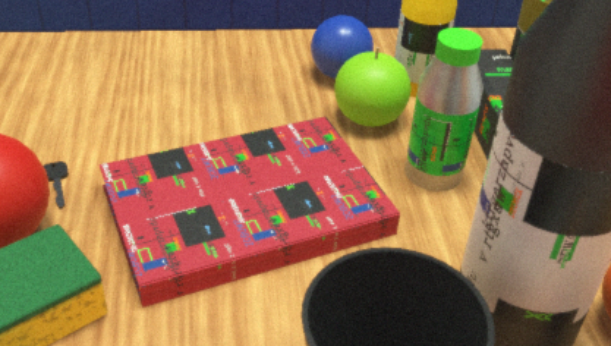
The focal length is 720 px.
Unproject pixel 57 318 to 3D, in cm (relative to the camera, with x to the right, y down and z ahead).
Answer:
(-13.9, 8.2, 40.8)

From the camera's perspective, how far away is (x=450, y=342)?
370 mm

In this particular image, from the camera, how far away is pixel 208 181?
504 millimetres

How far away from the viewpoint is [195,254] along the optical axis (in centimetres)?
44.9

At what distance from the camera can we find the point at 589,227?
0.342 meters

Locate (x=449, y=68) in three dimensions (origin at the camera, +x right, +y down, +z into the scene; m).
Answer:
(0.097, -0.071, 0.481)

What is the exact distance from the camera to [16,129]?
57.3 cm

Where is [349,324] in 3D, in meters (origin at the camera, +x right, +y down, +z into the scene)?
(0.024, 0.081, 0.386)

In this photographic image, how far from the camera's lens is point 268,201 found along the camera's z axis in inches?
19.29

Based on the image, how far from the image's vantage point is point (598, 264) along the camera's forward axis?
364 mm

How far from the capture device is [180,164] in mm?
516

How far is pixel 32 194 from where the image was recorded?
1.461ft
